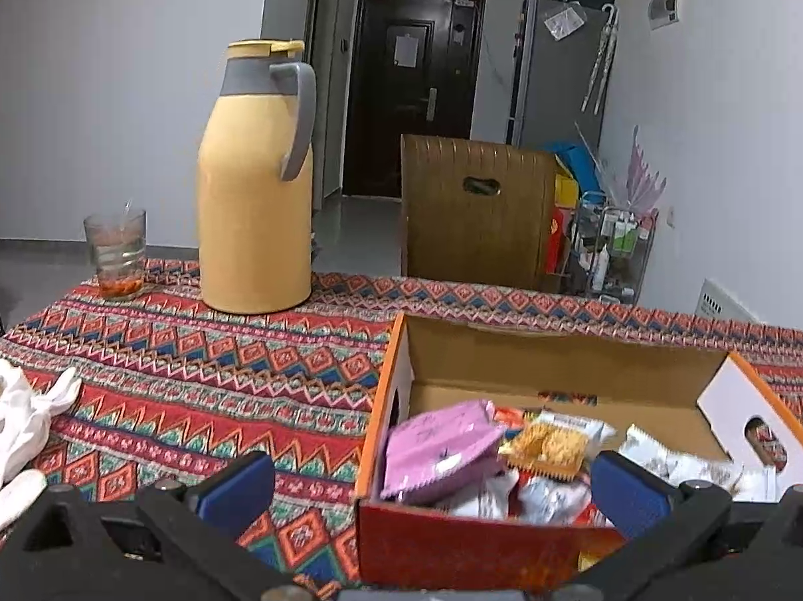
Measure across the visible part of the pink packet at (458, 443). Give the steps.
True size ≈ 6.8 cm
Opposite edges: (384, 477), (500, 425)
Apparent size = √((500 - 384)² + (477 - 425)²) = 127 px
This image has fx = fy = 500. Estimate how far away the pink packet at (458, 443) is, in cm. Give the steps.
Distance from the camera = focal length · true size / apparent size = 500 · 6.8 / 127 = 26.8 cm
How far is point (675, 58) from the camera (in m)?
1.73
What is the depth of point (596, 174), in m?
2.58
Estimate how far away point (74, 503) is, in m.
0.07
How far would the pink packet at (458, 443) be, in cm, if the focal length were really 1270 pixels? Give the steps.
Distance from the camera = focal length · true size / apparent size = 1270 · 6.8 / 127 = 68.0 cm
